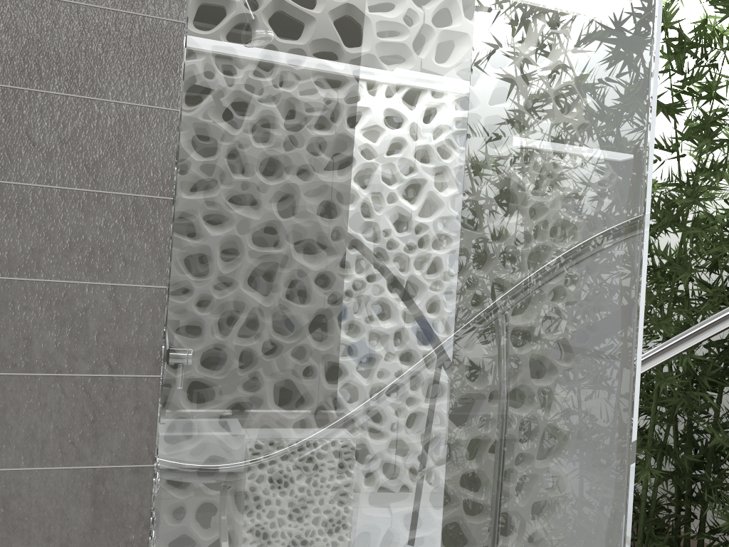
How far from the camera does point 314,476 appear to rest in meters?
1.02

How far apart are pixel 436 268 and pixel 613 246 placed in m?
0.37

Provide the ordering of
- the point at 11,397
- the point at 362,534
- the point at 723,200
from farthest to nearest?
the point at 723,200
the point at 362,534
the point at 11,397

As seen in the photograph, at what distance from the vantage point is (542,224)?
115cm

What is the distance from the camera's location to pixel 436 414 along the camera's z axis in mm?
1089

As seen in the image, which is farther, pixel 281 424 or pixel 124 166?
pixel 281 424

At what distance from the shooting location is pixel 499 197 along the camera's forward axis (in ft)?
3.69

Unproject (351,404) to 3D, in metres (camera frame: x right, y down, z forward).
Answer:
(-0.02, 0.22, 1.04)

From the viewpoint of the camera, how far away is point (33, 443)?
89 centimetres

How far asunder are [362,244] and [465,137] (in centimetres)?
27

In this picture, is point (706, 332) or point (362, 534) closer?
point (362, 534)

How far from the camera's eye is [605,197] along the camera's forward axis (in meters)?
1.19

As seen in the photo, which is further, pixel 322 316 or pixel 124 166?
pixel 322 316

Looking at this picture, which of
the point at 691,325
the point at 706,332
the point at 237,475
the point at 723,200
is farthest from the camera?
the point at 723,200

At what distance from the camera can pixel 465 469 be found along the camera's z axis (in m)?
1.11

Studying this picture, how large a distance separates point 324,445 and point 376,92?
1.93 feet

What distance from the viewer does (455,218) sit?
1097 millimetres

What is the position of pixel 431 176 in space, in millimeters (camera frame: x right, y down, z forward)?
(114, -167, 1082)

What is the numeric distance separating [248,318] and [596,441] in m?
0.70

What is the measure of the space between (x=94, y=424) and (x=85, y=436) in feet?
0.06

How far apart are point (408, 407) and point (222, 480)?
1.06 feet

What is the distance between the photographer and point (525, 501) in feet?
3.76

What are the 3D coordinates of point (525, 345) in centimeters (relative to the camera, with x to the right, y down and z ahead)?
(29, 13, 114)
